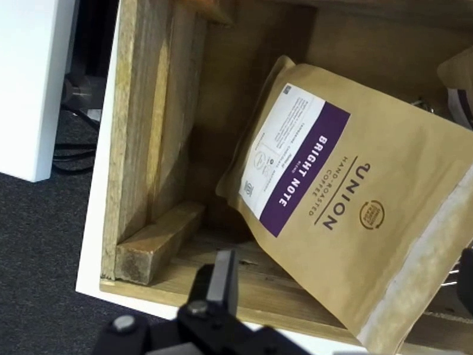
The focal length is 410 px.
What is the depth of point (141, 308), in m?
0.422
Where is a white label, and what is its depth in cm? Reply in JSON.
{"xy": [281, 142], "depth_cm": 28.9}
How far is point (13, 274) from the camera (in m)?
1.351
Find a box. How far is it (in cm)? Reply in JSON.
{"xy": [127, 130], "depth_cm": 23.3}
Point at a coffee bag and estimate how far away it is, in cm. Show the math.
Location: (385, 173)
Edge pixels: (290, 275), (411, 105)
Size in pixels = √((411 - 290)² + (275 - 105)²) = 209 px
Real size ≈ 12.7 cm
Distance = focal length · real size / size in pixels = 410 · 12.7 / 209 = 24.9 cm
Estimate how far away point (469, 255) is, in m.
0.154
